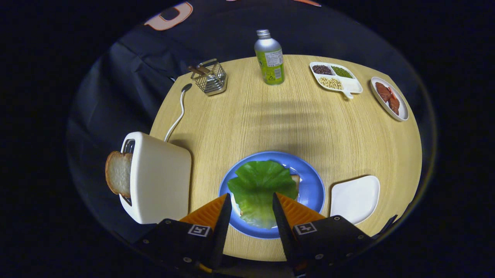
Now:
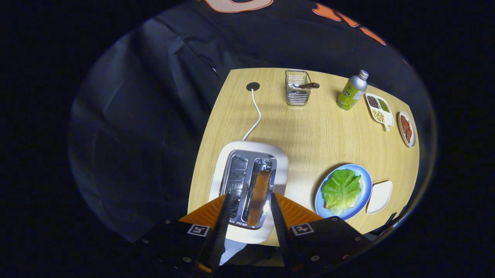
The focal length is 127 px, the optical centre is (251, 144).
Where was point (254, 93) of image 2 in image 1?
[184, 93]
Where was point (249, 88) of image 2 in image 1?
[183, 90]
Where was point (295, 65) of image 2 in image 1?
[238, 58]
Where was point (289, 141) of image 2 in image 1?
[200, 133]
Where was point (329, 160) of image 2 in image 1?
[243, 150]
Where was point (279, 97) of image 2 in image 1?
[203, 91]
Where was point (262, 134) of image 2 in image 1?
[181, 130]
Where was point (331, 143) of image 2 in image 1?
[248, 127]
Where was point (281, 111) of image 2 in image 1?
[201, 103]
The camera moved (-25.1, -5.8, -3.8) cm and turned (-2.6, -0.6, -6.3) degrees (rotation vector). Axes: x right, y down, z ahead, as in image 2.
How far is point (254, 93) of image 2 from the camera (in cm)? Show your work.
In image 1: (184, 93)
Lens distortion: too large to triangulate
Depth ≈ 46.6 cm
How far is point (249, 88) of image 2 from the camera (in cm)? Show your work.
In image 1: (183, 90)
Lens distortion: too large to triangulate
Depth ≈ 48.1 cm
